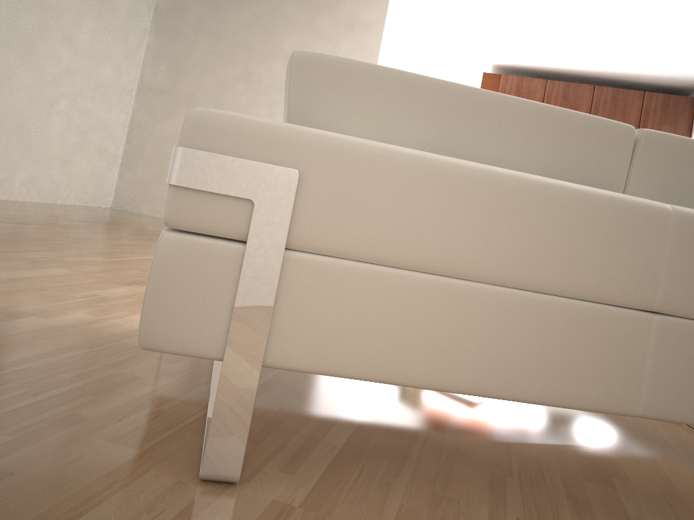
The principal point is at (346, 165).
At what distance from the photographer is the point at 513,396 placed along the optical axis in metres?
1.01

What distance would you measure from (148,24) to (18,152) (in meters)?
2.02

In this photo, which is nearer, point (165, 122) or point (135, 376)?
point (135, 376)

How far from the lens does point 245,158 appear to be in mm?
944

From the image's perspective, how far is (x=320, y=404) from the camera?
137 cm

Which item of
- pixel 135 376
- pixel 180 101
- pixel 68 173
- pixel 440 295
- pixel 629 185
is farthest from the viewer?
pixel 180 101

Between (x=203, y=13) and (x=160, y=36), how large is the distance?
52 centimetres

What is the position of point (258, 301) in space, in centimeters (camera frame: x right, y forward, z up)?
(-14, 93, -22)

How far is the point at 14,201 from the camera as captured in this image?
4.82 meters

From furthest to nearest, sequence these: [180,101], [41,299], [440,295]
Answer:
[180,101]
[41,299]
[440,295]

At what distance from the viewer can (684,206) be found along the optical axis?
1.26 meters

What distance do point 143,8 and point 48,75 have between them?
1437 mm

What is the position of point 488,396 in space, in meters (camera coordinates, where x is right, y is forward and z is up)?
(0.24, 1.01, -0.39)

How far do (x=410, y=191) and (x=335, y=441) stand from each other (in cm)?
55

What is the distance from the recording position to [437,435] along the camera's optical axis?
4.31 feet

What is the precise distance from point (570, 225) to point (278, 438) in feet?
2.22

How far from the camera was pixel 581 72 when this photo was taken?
7.89 m

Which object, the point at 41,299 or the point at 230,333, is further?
the point at 41,299

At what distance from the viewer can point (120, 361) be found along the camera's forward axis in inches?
55.5

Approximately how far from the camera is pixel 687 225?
42.9 inches

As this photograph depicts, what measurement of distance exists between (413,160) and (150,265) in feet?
7.38

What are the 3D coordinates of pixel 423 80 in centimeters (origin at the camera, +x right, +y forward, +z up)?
(15, 114, 16)

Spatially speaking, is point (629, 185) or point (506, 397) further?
point (629, 185)
